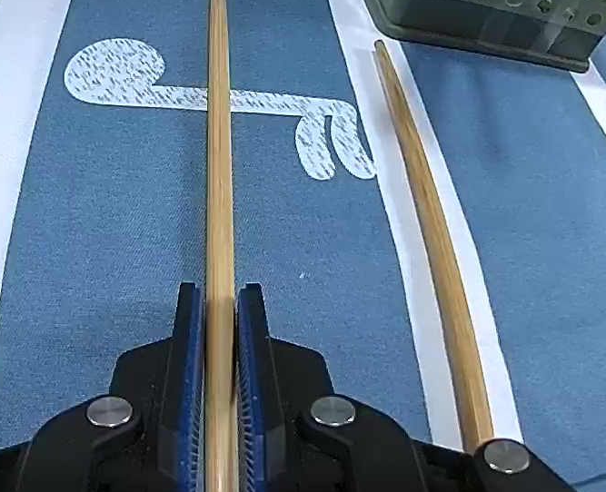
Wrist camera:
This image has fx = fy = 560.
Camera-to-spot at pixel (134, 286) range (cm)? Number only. 13.1
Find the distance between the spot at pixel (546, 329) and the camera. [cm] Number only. 16.2
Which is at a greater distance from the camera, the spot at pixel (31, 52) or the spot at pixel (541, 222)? spot at pixel (541, 222)
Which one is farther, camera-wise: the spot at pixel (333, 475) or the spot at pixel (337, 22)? spot at pixel (337, 22)
